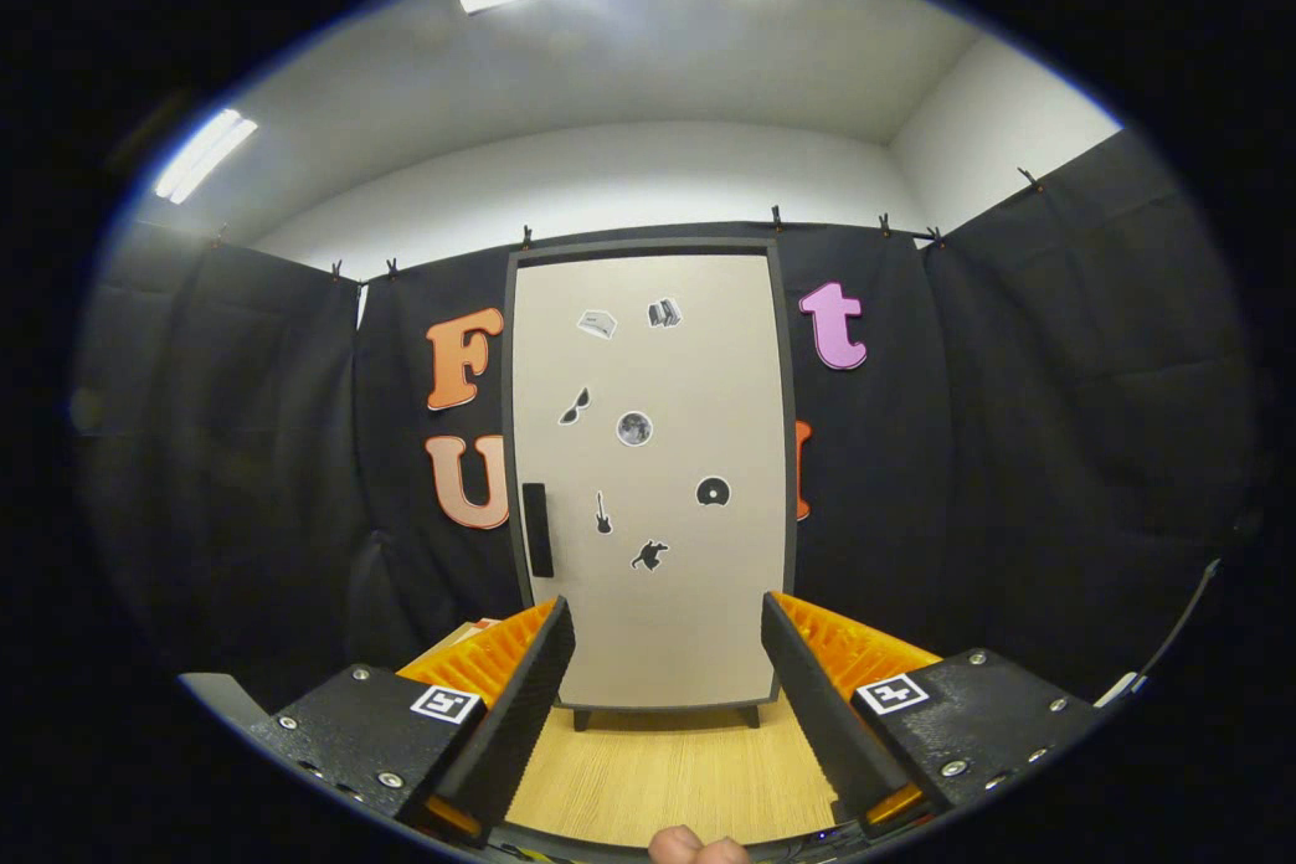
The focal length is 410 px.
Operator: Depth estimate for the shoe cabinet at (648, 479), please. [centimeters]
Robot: It's about 47.4 cm away.
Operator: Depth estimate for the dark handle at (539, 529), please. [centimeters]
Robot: It's about 46.9 cm away.
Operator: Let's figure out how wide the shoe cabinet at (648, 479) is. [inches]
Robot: Best guess: 14.2 in.
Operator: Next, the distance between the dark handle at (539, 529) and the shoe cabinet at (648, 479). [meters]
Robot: Somewhere around 0.152 m.
